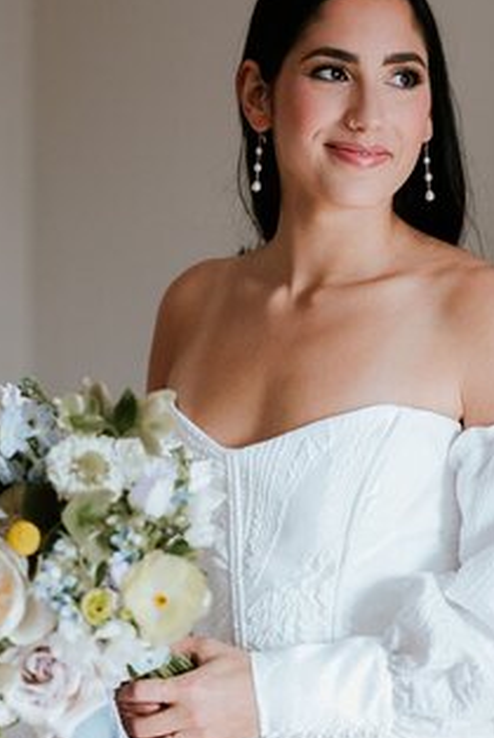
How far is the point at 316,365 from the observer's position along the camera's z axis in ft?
6.68

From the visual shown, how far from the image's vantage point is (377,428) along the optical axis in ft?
6.44

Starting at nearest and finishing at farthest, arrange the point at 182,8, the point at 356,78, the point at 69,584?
the point at 69,584, the point at 356,78, the point at 182,8

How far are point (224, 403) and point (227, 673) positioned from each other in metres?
0.32

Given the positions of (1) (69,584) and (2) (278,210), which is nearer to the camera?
(1) (69,584)

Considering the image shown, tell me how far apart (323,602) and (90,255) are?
74.4 inches

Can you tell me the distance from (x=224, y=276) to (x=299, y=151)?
253 mm

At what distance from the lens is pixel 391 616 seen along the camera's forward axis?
1.96 meters

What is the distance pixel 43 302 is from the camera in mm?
3840

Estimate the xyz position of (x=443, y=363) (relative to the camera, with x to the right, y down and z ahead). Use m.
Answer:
(0.19, -0.01, 1.98)

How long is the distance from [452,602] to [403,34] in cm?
57

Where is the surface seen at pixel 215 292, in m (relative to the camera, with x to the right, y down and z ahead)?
(-0.03, -0.08, 2.25)

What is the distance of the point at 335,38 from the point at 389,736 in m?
0.67

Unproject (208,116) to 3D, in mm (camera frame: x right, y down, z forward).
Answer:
(-68, -440, 3606)

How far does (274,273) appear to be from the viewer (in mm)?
2176

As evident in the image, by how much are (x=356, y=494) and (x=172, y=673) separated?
247mm

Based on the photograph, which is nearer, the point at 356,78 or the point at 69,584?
the point at 69,584

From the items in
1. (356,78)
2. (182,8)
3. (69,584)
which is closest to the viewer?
(69,584)

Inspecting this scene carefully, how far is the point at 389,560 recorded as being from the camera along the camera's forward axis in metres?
1.97

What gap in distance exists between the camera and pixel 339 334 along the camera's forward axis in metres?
2.04

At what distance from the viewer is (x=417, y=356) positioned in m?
1.99

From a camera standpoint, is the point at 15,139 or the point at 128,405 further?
the point at 15,139

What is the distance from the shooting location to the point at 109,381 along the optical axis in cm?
375
